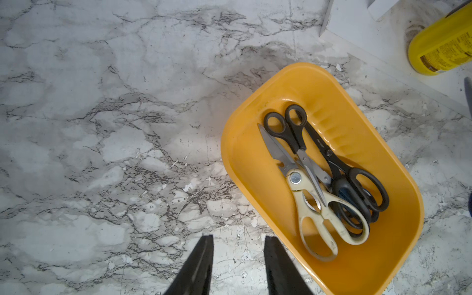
**Question:** How far ahead of your fingertips is the black-handled pairs at 358,189, counting only the way the gripper faces in cm? Round it.
**Answer:** 11cm or so.

**Question:** How far to the side of the end effector does the cream-handled shears at 324,212 lie in cm? Round it.
**Answer:** Just about 11cm right.

**Question:** Relative to the hand, does the black-handled pairs at 358,189 fall on the left or right?
**Answer:** Right, judging by the image.

**Question:** How much does the wrist need to advance for the fingertips to be even with the cream-handled shears at 324,212 in cm? Round it.
**Answer:** Roughly 9cm.

